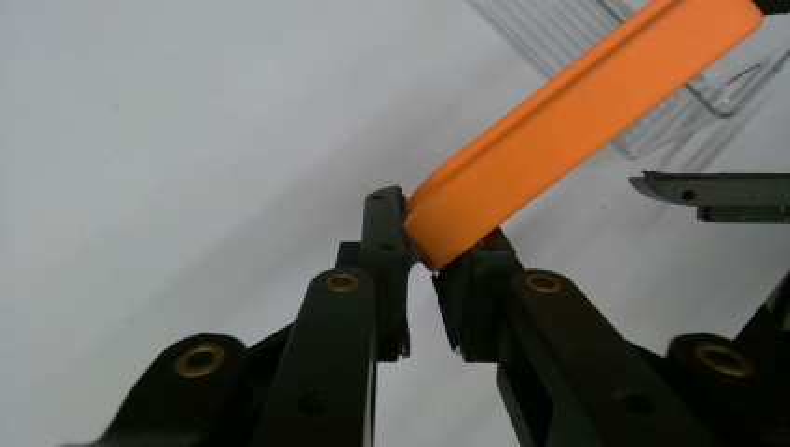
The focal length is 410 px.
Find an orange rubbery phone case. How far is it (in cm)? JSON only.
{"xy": [679, 34], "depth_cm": 7.7}
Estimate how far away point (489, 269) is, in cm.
8.4
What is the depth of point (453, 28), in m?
0.295
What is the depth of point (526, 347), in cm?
6.9
